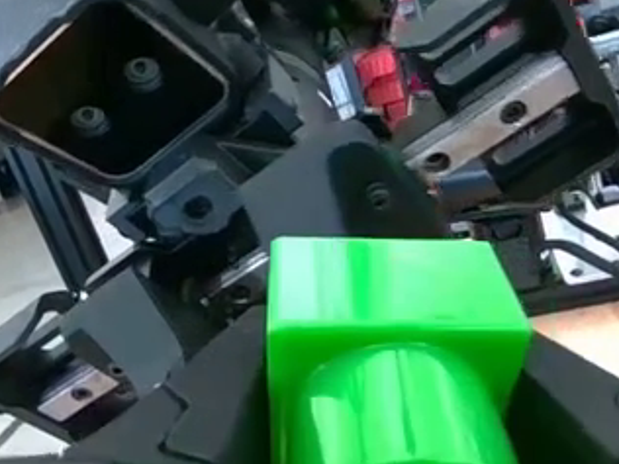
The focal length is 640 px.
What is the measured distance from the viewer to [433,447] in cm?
6.2

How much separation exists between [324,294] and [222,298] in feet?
0.297

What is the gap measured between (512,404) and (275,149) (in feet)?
0.319

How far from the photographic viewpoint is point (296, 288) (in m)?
0.079

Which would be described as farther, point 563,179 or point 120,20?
point 563,179

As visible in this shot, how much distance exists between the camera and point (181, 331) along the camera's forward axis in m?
0.150

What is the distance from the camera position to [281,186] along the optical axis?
0.437 ft

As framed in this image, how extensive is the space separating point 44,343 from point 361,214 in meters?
0.099

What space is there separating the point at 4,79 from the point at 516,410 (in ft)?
0.390

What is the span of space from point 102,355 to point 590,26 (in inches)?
80.64

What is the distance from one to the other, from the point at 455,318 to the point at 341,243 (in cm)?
2.1

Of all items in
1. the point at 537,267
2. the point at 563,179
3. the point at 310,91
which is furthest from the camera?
the point at 537,267

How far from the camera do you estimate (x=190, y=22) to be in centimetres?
14.5

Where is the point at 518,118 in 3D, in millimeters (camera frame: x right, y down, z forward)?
(48, -26, 144)

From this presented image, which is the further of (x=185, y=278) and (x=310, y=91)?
(x=310, y=91)

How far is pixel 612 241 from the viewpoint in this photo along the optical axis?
491 mm

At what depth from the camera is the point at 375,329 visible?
0.240ft

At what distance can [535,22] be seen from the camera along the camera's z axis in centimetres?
13.4

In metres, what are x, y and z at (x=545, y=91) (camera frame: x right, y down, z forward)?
(0.052, -0.031, 0.140)

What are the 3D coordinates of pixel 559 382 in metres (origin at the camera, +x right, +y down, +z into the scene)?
(0.029, 0.018, 0.074)

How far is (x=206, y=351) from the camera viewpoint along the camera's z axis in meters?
0.084

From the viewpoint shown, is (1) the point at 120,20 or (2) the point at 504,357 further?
(1) the point at 120,20

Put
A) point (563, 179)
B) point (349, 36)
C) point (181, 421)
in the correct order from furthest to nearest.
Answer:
point (349, 36)
point (563, 179)
point (181, 421)
